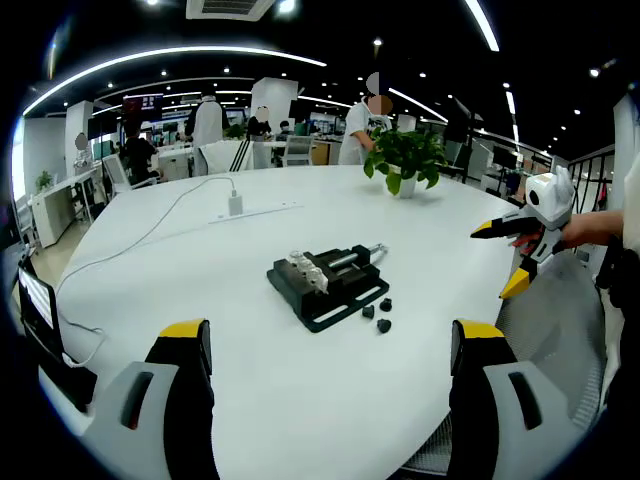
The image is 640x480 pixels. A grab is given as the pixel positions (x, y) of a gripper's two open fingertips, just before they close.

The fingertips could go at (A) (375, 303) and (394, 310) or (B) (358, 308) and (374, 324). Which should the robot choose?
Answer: A

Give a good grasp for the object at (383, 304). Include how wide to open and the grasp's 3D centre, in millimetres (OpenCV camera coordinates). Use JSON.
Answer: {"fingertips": [[379, 295], [391, 319]], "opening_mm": 49, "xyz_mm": [82, 107, 280]}

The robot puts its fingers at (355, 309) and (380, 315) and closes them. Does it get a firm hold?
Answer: Yes

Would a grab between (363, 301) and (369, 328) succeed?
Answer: No

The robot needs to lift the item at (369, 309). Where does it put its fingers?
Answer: [[363, 327], [372, 300]]

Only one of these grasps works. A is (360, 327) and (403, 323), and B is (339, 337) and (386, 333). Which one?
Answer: A

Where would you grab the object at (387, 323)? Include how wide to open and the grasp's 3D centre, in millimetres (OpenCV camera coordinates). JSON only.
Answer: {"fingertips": [[363, 328], [402, 325]], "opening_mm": 55, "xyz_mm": [72, 122, 246]}

